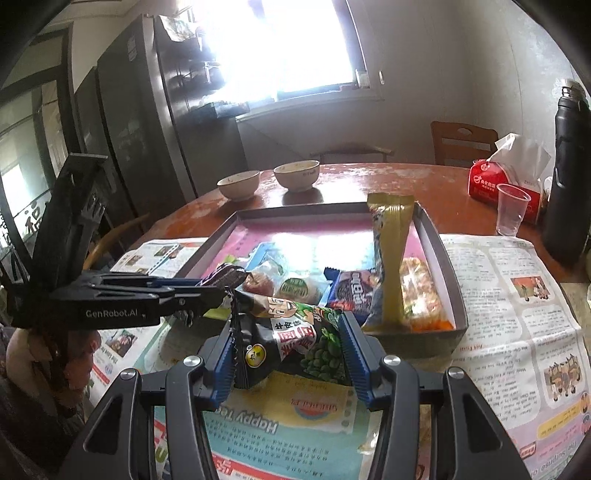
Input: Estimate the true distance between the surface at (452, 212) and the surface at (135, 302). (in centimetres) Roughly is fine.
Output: Approximately 46 cm.
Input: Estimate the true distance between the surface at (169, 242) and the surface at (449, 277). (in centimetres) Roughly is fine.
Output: Approximately 50 cm.
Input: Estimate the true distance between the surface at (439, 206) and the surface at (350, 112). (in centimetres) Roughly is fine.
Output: Approximately 103 cm.
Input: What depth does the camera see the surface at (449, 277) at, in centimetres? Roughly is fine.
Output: Looks like 18 cm.
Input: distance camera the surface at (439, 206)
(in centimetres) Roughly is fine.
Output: Depth: 36 cm.
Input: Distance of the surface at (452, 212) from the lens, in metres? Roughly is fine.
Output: Approximately 0.33 m.
